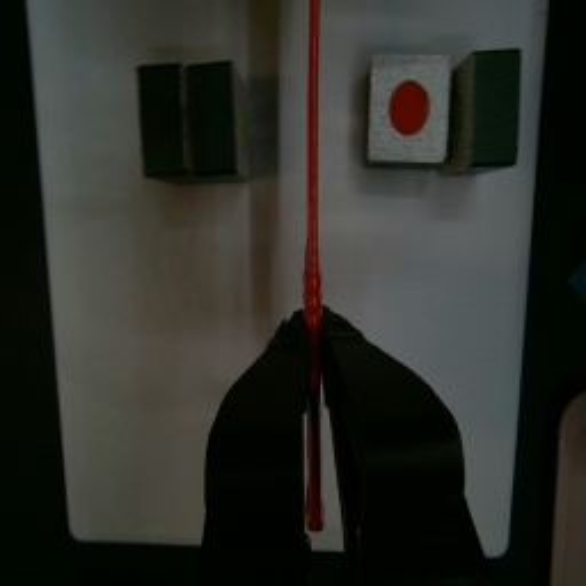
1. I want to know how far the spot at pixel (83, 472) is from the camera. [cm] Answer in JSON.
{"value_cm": 23.1}
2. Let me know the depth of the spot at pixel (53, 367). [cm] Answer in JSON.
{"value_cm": 22.4}
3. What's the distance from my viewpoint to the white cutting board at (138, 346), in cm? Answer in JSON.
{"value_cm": 21.9}
